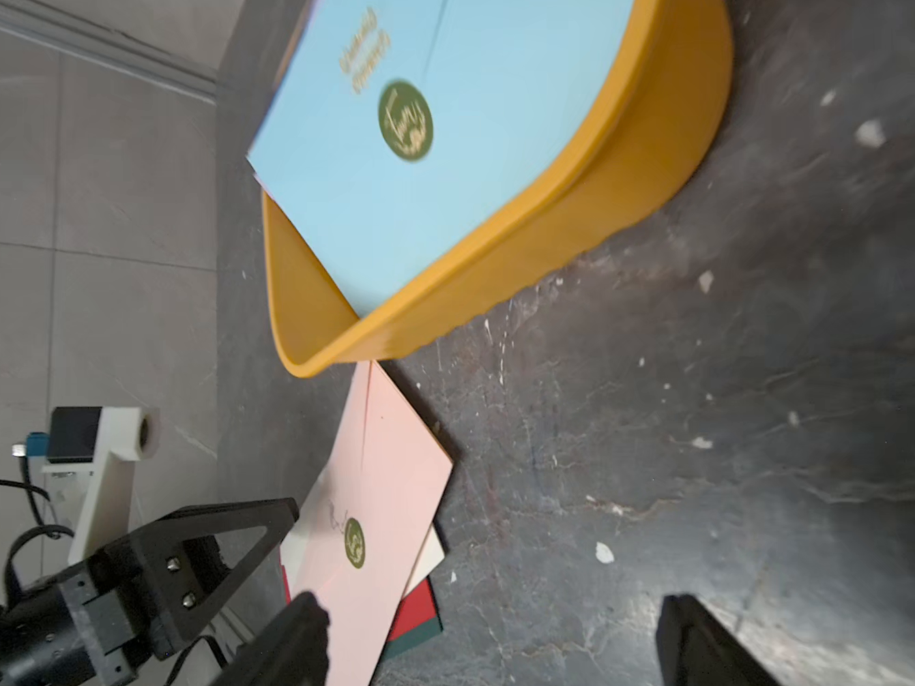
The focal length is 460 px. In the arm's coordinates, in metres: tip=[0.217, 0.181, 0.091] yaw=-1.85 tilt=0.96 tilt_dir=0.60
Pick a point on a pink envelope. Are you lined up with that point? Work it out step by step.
Pink envelope: pixel (381, 485)
Where the gripper would land if it went straight down: (684, 537)
Offset right in the picture ≈ -0.191 m
Offset up in the picture ≈ -0.010 m (as if seen from straight overhead; perspective puts the point's pixel above the landing spot)
Picture right, in the arm's axes = (cos(yaw), sin(yaw)) = (cos(-1.85), sin(-1.85)) = (-0.276, -0.961)
Picture up, in the arm's axes = (-sin(yaw), cos(yaw)) = (0.961, -0.276)
Move = offset right * picture right + offset up * picture up = -0.191 * (-0.276, -0.961) + (-0.010) * (0.961, -0.276) = (0.043, 0.186) m
Target = tip + move = (0.217, 0.181) + (0.043, 0.186) = (0.260, 0.367) m
Length of the move = sqrt(0.043^2 + 0.186^2) = 0.191 m
Lined up (within 0.02 m)? 0.191 >= 0.02, so no
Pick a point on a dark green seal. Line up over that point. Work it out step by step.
Dark green seal: pixel (404, 110)
Where the gripper would land if it went straight down: (684, 537)
Offset right in the picture ≈ -0.080 m
Offset up in the picture ≈ 0.146 m
Picture right, in the arm's axes = (cos(yaw), sin(yaw)) = (cos(-1.85), sin(-1.85)) = (-0.276, -0.961)
Picture up, in the arm's axes = (-sin(yaw), cos(yaw)) = (0.961, -0.276)
Move = offset right * picture right + offset up * picture up = -0.080 * (-0.276, -0.961) + 0.146 * (0.961, -0.276) = (0.162, 0.037) m
Target = tip + move = (0.217, 0.181) + (0.162, 0.037) = (0.379, 0.218) m
Length of the move = sqrt(0.162^2 + 0.037^2) = 0.166 m
Lined up already (within 0.02 m)? 0.166 >= 0.02, so no
